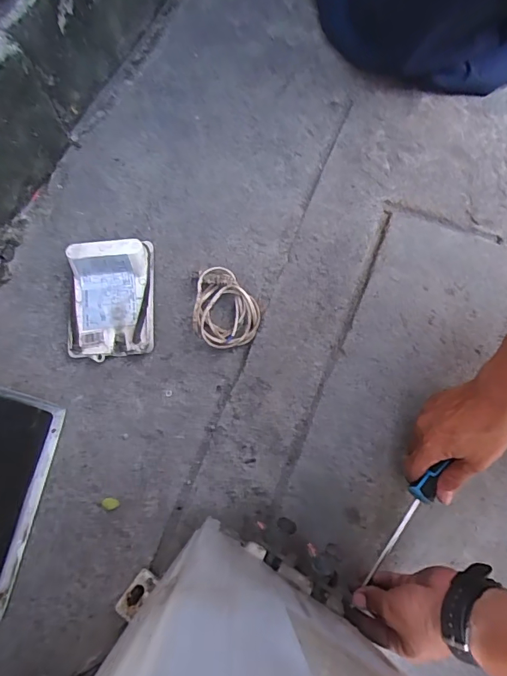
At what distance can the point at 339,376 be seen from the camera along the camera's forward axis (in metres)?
0.548

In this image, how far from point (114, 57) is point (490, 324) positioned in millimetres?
641

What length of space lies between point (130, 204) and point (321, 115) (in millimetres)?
301

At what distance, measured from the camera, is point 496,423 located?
1.387 feet

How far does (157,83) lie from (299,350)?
0.468m

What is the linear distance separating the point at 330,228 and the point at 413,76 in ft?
0.780

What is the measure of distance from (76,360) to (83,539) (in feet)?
0.718

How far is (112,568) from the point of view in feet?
1.658

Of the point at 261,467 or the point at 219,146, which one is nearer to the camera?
the point at 261,467

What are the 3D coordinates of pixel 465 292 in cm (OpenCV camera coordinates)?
(26.2, -5.6, 53.6)

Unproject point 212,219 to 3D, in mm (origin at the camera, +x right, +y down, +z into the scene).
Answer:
(-55, -159, 581)

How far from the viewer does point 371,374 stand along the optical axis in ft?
1.781

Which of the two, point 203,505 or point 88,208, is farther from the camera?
point 88,208

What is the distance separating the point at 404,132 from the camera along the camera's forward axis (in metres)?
0.608

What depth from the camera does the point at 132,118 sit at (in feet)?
2.078

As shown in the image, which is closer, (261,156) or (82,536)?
(82,536)

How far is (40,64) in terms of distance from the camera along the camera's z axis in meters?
0.516

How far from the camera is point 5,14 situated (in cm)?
47.4

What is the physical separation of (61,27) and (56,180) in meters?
0.181

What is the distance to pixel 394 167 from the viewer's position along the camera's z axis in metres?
0.591

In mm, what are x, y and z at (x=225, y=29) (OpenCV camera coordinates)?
(-43, -487, 681)
